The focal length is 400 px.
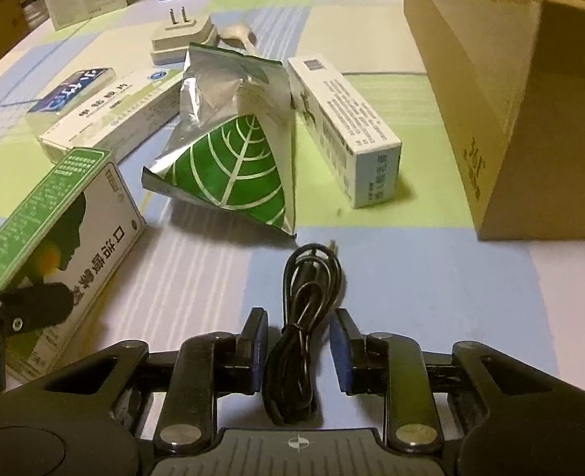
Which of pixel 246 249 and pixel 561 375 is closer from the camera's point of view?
pixel 561 375

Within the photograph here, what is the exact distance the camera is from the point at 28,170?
0.277 m

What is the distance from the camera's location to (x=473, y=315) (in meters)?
0.169

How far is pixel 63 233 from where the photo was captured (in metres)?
0.161

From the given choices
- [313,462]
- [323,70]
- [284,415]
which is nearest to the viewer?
[313,462]

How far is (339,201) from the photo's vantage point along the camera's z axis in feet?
0.733

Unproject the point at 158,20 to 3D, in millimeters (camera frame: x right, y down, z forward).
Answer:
(-179, -286, 454)

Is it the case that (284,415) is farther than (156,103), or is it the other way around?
(156,103)

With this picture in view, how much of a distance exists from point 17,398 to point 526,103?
178 mm

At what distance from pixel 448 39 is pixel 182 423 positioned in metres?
0.256

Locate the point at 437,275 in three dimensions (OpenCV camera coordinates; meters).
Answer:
(0.070, 0.019, 0.186)

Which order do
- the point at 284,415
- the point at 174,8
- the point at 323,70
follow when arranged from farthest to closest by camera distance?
the point at 174,8 → the point at 323,70 → the point at 284,415

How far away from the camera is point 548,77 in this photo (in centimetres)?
11.9

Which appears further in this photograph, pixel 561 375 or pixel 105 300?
pixel 105 300

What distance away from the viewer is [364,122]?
0.671 ft

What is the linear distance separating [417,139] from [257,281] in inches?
5.73

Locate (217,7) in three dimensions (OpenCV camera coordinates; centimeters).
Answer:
(-9.9, -30.0, 45.7)

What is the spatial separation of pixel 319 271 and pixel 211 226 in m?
0.075

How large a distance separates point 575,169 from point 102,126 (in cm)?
29.2

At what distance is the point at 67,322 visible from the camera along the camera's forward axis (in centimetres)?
17.1

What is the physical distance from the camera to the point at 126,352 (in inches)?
3.37

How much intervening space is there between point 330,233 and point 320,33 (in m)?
0.264

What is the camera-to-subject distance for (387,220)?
0.693 ft
